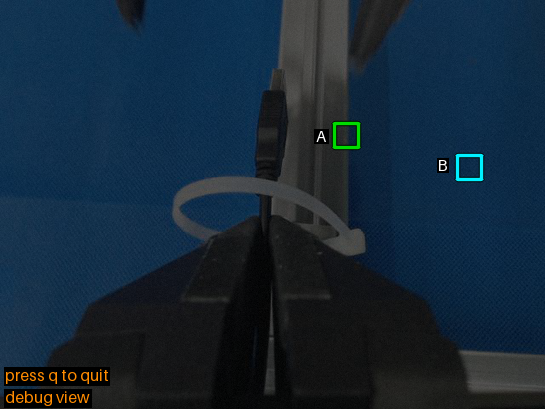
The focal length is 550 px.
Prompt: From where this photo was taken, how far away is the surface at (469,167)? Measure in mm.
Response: 239 millimetres or so.

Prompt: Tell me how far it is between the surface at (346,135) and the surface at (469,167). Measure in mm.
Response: roughly 64 millimetres

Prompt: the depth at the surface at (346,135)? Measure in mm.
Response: The depth is 211 millimetres.

